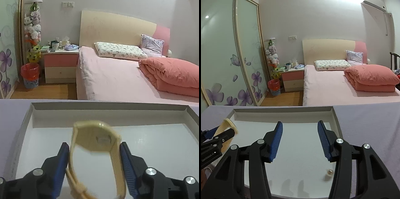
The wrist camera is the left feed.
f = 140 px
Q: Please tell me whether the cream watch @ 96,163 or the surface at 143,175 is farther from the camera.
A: The cream watch @ 96,163.
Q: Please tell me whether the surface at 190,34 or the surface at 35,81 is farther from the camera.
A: The surface at 190,34.
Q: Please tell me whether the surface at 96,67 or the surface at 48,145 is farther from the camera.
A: The surface at 96,67.
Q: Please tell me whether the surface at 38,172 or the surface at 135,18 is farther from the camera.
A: The surface at 135,18.
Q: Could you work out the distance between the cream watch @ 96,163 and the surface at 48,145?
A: 7.3 cm.
